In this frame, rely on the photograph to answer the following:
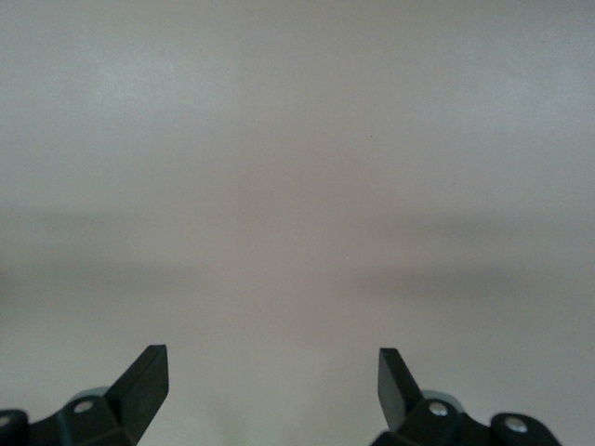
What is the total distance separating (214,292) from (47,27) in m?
0.403

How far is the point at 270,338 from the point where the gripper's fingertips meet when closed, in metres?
0.401

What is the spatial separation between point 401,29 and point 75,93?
42.2 centimetres

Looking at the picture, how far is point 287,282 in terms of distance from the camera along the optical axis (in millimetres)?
522

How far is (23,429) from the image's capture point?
0.101 m

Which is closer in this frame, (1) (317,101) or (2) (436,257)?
(1) (317,101)

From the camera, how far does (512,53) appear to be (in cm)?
43.6

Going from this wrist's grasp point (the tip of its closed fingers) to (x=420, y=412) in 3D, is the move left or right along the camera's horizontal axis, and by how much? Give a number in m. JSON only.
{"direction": "right", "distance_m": 0.046}

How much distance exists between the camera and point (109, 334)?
554 mm

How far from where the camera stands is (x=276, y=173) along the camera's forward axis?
482mm

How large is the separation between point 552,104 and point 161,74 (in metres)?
0.497

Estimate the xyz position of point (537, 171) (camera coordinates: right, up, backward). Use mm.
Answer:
(314, 70, -471)

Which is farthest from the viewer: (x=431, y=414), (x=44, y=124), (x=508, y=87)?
(x=44, y=124)

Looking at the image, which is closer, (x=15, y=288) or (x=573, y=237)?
(x=573, y=237)

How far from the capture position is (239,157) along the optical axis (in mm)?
479

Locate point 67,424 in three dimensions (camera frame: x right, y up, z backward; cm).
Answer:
(-6.4, -5.5, -9.9)

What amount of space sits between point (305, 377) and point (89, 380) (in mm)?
350

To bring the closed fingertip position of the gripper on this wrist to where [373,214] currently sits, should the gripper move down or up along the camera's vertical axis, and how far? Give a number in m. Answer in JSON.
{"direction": "up", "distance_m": 0.074}

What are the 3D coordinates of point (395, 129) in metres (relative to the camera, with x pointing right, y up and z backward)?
(0.123, 0.122, -0.463)

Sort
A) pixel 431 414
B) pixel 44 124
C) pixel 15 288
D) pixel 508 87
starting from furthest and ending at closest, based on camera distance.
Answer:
pixel 15 288 > pixel 44 124 > pixel 508 87 > pixel 431 414

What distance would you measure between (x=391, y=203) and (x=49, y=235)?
0.490 m

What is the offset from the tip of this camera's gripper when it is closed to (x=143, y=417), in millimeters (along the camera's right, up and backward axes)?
(-45, -9, 37)

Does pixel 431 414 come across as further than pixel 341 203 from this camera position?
No

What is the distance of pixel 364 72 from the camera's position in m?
0.447

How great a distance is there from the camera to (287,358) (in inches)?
21.83

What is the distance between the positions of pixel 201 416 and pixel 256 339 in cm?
17.6

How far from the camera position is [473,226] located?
1.614 feet
